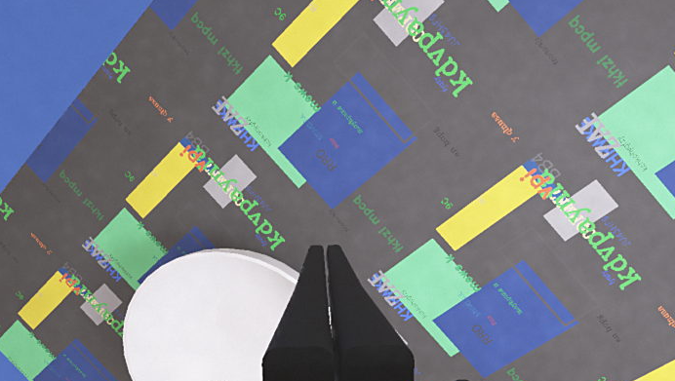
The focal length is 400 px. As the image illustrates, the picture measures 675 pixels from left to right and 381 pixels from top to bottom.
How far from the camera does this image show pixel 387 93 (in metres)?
0.309

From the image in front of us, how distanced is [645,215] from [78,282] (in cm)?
50.2

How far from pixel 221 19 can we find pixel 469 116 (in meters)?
0.208

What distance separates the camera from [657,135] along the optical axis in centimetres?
29.3

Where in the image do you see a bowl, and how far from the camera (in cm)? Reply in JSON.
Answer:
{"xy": [206, 323], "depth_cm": 37.6}

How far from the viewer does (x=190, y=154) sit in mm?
343

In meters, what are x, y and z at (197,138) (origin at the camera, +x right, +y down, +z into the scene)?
(-0.122, -0.045, 0.338)

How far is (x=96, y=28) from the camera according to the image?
1160mm

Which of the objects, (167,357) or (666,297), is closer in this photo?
(666,297)

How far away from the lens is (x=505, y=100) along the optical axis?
300mm

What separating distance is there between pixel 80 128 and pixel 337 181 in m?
0.240

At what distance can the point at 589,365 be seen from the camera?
341mm

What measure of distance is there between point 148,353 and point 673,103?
1.481 feet

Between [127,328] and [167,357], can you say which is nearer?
[127,328]

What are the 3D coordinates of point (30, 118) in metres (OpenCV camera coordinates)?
(-1.016, -0.239, 1.261)

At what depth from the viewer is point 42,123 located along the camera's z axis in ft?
4.132

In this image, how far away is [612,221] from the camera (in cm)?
31.1

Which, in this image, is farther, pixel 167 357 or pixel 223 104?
pixel 167 357
